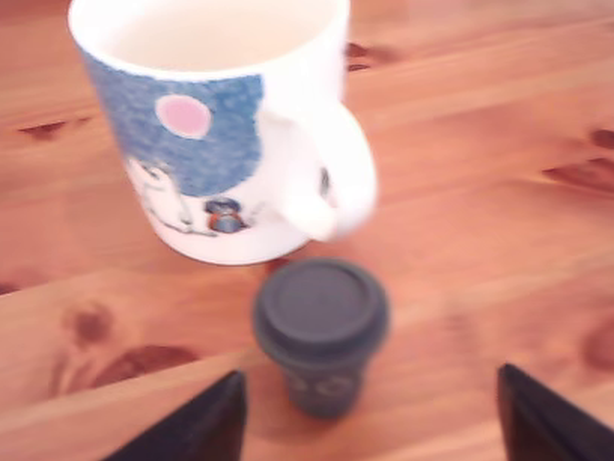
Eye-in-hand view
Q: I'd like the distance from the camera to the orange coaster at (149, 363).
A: I don't see an orange coaster.
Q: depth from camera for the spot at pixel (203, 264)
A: The camera is separated from the spot at pixel (203, 264) by 9.5 inches.
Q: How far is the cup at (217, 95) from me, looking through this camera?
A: Measured from the camera, the cup at (217, 95) is 7.2 inches away.
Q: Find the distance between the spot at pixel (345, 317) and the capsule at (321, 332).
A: Measured in 3D, the distance from the spot at pixel (345, 317) to the capsule at (321, 332) is 0.3 inches.
